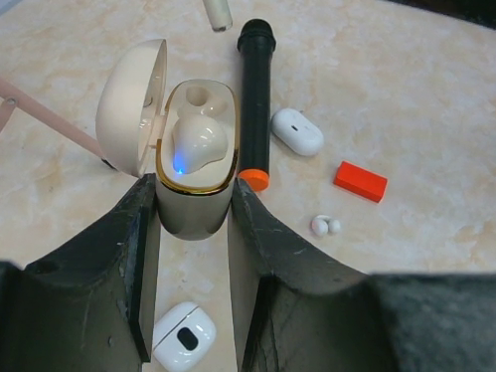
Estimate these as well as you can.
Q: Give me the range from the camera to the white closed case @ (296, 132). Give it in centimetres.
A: about 48.0 cm
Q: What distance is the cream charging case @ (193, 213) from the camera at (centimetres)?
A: about 11.6 cm
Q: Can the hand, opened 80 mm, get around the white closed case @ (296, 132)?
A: yes
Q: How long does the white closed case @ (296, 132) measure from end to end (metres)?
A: about 0.064 m
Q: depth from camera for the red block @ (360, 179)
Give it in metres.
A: about 0.455 m
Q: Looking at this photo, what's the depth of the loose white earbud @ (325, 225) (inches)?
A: about 16.7 in
